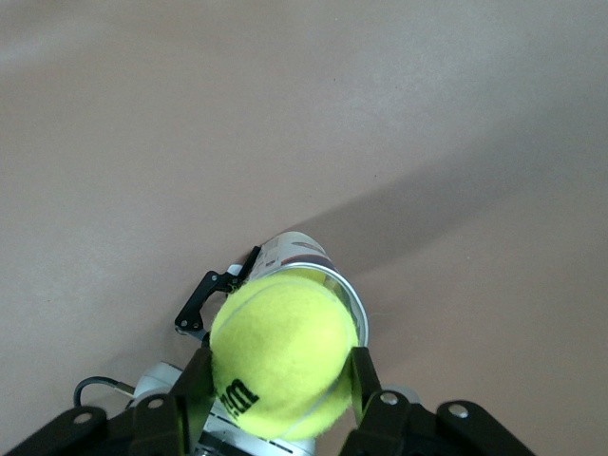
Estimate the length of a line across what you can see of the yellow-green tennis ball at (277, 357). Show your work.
Actual size: about 5.5 cm
Endpoints: (212, 357), (347, 357)
Apparent size = 347 - 212 = 135 px
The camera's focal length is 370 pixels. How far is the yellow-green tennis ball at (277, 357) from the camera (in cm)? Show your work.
Depth = focal length * actual size / apparent size = 370 * 5.5 / 135 = 15.1 cm
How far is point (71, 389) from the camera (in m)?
0.409
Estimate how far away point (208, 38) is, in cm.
36.9
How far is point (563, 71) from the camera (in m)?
0.391
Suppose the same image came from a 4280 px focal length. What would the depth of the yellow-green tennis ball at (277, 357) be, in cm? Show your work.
Depth = focal length * actual size / apparent size = 4280 * 5.5 / 135 = 174.4 cm
